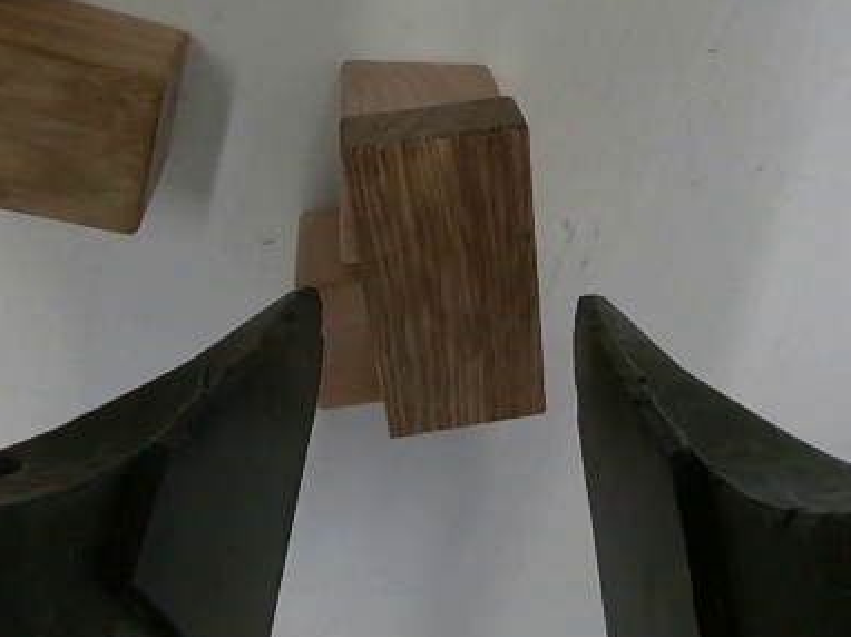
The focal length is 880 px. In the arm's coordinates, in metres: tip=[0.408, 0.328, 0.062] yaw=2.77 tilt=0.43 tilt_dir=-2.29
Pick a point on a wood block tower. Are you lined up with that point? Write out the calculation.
Wood block tower: at (442, 219)
Spot straight below the gripper: (445, 311)
Error right in the image: about -0.001 m
Error up in the image: about 0.019 m
Image right, in the arm's axes = (cos(yaw), sin(yaw)) = (cos(2.77), sin(2.77)) = (-0.932, 0.363)
Image up, in the arm's axes = (-sin(yaw), cos(yaw)) = (-0.363, -0.932)
Move = error right * image right + error up * image up = -0.001 * (-0.932, 0.363) + 0.019 * (-0.363, -0.932) = (-0.006, -0.018) m
New position = tip + move = (0.408, 0.328) + (-0.006, -0.018) = (0.402, 0.310) m
Distance to move = sqrt((-0.006)^2 + (-0.018)^2) = 0.019 m
Lined up (within 0.02 m)? 0.019 < 0.02, so yes
